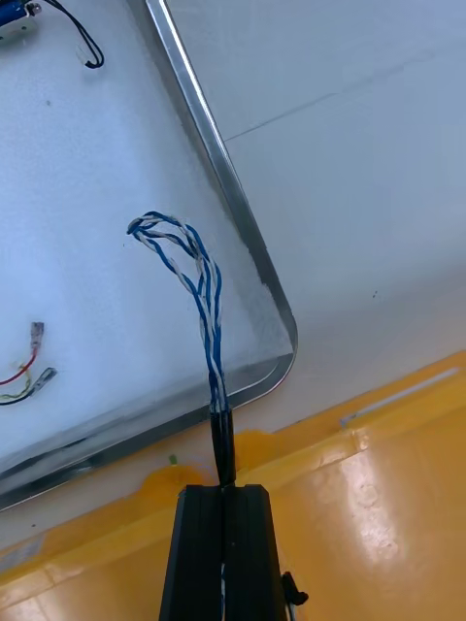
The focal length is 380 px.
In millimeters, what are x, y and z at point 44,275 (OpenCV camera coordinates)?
(-119, -23, 251)

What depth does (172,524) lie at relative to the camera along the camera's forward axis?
21.3 cm

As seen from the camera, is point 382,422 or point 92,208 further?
point 92,208

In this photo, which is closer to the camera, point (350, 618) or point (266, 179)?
point (266, 179)

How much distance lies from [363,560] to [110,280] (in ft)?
0.953

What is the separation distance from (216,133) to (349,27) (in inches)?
5.06

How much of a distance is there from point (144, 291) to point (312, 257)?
0.394ft

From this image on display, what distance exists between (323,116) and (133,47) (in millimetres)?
133

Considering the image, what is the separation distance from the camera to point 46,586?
0.209 meters

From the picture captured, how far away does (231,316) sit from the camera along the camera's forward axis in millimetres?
266

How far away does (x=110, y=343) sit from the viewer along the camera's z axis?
0.260 m

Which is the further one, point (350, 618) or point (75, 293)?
point (350, 618)

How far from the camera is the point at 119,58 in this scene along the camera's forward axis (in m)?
0.242

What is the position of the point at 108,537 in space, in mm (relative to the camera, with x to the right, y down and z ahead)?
(-64, 126, 210)

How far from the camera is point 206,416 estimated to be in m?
0.241

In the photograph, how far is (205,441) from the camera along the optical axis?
0.279 meters

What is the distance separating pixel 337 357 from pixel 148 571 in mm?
214

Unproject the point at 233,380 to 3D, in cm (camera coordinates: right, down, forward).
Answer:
(0.6, 4.6, 25.2)

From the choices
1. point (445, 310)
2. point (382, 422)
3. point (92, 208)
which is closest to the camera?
point (382, 422)

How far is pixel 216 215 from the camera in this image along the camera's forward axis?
0.258 meters

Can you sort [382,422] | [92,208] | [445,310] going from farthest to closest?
[445,310] > [92,208] > [382,422]

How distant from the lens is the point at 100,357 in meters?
0.260

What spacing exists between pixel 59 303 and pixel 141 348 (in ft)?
0.202
